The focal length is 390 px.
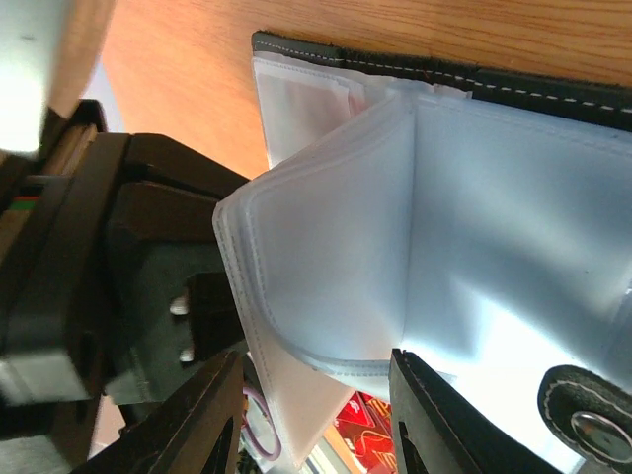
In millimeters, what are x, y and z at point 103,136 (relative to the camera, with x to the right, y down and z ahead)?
(-62, -29, 113)

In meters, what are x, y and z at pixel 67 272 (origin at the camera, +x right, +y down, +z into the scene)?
(-0.047, 0.007, 0.073)

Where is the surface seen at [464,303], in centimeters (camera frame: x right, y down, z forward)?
(4.2, 1.9, 10.7)

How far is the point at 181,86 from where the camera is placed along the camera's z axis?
0.839ft

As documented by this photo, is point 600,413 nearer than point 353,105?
Yes

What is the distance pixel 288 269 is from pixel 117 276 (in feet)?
0.12

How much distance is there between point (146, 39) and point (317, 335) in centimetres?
27.0

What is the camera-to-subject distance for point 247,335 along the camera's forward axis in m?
0.09

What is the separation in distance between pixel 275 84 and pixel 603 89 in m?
0.10

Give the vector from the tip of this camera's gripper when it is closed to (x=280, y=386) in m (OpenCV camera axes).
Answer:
(-0.009, 0.006, 0.007)

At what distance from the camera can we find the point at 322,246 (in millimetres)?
93

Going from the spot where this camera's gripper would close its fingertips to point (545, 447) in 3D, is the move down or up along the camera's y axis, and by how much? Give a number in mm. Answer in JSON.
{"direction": "down", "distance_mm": 26}

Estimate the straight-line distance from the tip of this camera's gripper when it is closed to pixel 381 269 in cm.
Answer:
3.4

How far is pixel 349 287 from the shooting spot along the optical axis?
0.10 metres

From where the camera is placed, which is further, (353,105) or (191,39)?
(191,39)

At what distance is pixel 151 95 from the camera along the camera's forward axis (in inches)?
12.88

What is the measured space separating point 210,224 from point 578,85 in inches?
3.22

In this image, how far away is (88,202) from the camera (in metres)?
0.09

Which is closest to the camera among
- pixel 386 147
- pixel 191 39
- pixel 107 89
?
pixel 386 147

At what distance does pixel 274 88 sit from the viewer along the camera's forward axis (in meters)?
0.14

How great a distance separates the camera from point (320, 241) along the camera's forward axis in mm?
92

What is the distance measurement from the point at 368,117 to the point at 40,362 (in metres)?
0.08

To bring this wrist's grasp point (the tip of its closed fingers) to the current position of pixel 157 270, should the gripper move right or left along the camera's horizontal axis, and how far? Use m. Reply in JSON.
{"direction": "left", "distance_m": 0.035}

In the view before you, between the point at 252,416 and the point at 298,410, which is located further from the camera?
the point at 252,416

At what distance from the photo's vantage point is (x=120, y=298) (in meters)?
0.09

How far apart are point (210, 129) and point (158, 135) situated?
13.3 centimetres

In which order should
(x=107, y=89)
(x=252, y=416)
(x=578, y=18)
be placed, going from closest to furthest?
(x=578, y=18) → (x=252, y=416) → (x=107, y=89)
